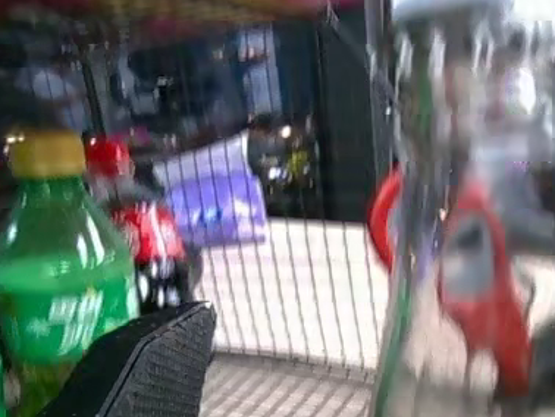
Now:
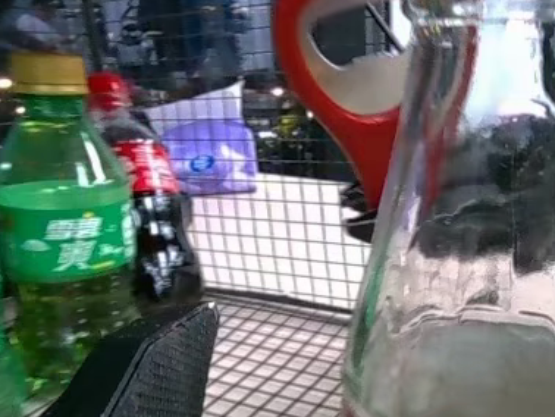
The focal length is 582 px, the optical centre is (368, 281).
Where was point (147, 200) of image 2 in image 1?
[152, 267]
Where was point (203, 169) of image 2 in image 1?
[210, 223]
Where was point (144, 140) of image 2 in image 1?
[149, 204]
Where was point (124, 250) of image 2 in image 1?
hidden
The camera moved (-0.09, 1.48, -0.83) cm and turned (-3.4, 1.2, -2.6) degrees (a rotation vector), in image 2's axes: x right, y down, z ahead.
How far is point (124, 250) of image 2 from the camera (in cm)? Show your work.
Same point in image 1: hidden, so can't triangulate
Depth ≈ 28.2 cm
